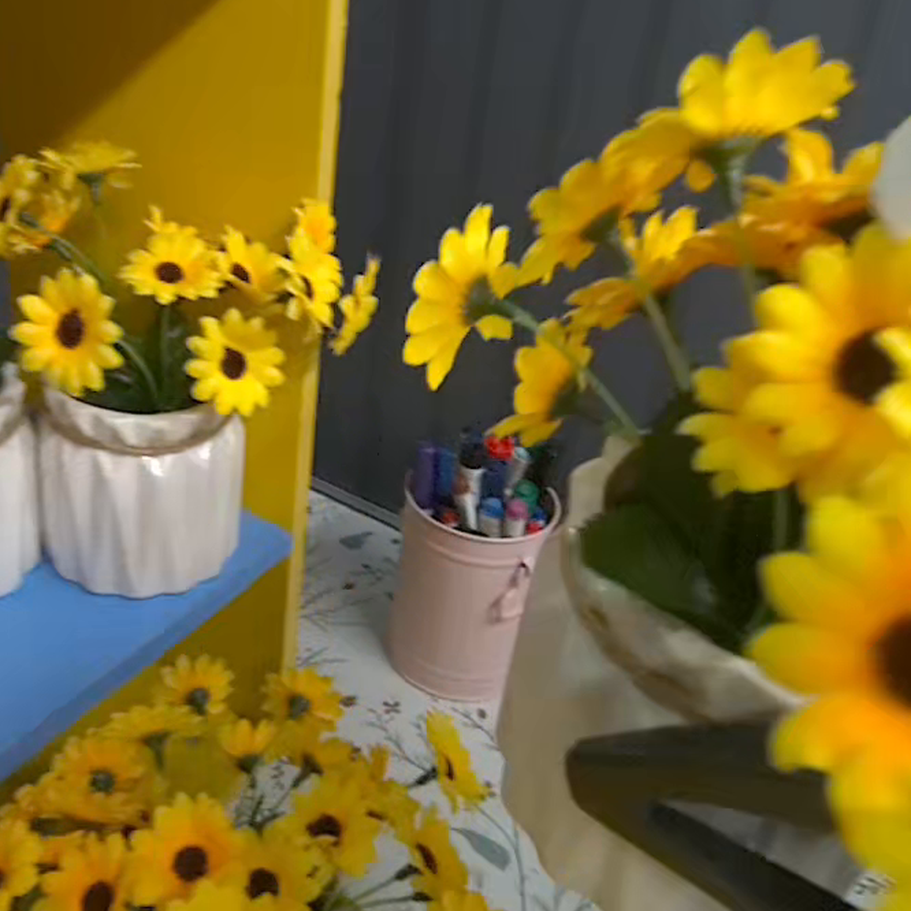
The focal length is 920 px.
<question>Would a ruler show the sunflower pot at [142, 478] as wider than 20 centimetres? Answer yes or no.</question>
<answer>No.</answer>
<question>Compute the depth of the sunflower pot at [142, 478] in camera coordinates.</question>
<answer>Approx. 37.4 centimetres.</answer>
